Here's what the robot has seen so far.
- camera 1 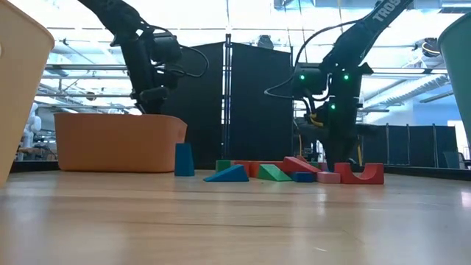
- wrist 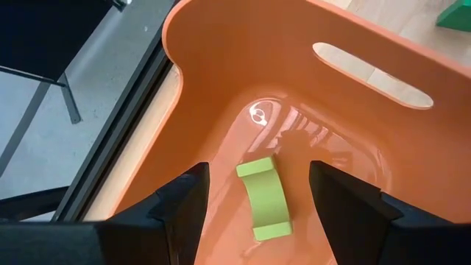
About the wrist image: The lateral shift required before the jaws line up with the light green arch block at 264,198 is 0.01 m to the right.
